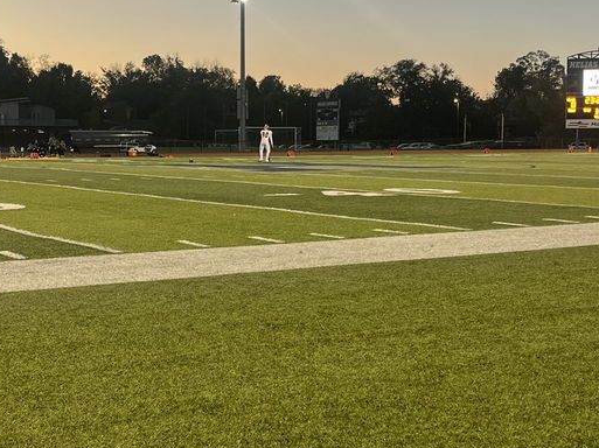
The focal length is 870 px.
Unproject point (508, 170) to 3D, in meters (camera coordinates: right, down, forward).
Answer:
(7.97, -2.04, 34.07)

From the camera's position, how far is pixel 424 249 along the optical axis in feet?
34.5

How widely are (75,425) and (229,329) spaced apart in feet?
7.12

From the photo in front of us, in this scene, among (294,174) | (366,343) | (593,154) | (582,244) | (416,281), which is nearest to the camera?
(366,343)

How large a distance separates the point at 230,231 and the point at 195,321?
5.99 meters

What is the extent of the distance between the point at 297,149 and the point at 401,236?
220 feet

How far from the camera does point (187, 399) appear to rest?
457 cm

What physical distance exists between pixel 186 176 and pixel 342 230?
54.9 ft

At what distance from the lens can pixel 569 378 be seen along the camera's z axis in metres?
5.12

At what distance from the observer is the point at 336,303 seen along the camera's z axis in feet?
23.6

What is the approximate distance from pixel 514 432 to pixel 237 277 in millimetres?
4585

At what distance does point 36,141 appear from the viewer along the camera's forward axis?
76.2 meters

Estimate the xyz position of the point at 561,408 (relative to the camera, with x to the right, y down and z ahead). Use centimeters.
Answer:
(133, 95, 457)

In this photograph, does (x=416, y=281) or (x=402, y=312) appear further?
(x=416, y=281)

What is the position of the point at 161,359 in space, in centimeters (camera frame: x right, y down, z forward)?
(-86, 85, 537)

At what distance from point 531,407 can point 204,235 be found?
788cm

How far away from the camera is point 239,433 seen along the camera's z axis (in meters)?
4.08

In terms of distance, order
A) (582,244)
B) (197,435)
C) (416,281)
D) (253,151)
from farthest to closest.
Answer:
(253,151) → (582,244) → (416,281) → (197,435)

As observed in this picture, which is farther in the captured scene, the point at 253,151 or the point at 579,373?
the point at 253,151

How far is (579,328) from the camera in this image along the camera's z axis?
6.42m

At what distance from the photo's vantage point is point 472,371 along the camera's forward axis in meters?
5.24

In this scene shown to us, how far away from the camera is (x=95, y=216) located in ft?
48.5
